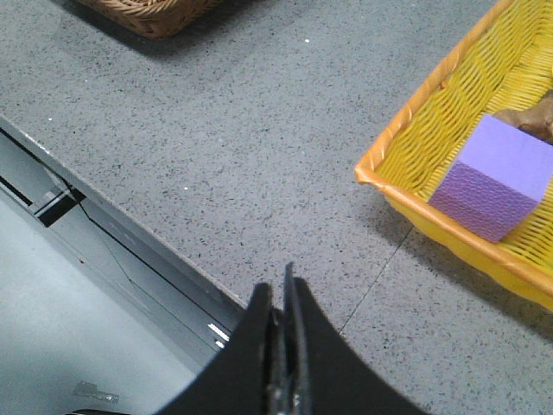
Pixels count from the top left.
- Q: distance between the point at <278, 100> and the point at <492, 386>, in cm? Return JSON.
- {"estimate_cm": 30.9}
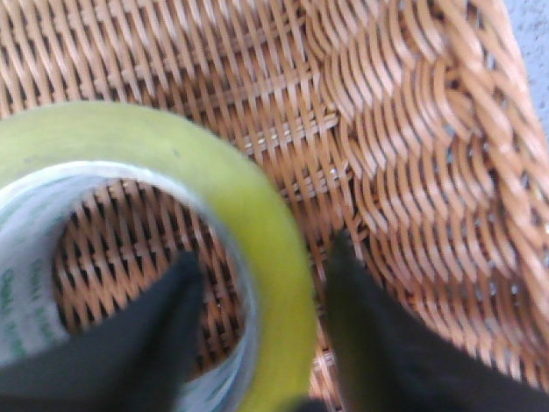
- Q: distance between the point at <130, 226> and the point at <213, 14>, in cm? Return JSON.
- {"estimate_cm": 8.8}
